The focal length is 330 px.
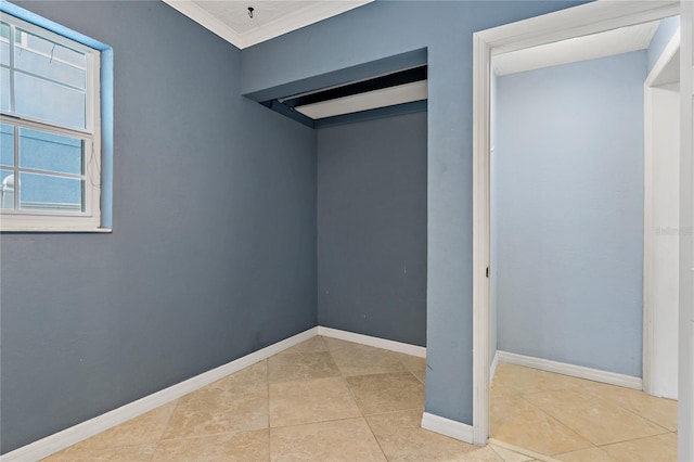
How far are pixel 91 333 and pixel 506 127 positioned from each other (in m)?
3.35

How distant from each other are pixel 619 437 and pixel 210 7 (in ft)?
12.0

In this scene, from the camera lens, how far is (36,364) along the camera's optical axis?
1.66m

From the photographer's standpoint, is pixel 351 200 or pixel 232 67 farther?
pixel 351 200

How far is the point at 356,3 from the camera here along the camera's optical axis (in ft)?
6.99

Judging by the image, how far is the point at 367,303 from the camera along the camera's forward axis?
11.2ft

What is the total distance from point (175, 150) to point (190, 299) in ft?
3.44

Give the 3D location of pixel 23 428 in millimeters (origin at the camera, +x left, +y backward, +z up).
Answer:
(1578, -1615, -965)

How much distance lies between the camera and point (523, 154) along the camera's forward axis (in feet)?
9.29

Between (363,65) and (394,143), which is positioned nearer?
(363,65)

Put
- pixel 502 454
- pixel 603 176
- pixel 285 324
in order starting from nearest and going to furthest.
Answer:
1. pixel 502 454
2. pixel 603 176
3. pixel 285 324

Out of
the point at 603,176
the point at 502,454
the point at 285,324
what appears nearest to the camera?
the point at 502,454

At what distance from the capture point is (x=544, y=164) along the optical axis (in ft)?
9.03

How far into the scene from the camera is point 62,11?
1735 mm

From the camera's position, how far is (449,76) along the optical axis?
1856mm

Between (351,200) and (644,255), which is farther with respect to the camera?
(351,200)

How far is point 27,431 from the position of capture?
1.63 m

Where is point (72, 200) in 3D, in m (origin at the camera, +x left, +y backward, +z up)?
(1.57, -1.89, 0.18)

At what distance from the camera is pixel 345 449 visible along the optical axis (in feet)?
5.68

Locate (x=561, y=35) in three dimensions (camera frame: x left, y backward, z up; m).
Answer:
(-1.08, -1.67, 0.98)

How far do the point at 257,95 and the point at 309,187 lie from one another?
1.09 metres

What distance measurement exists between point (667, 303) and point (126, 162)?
3638 mm

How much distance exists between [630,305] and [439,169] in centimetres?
190
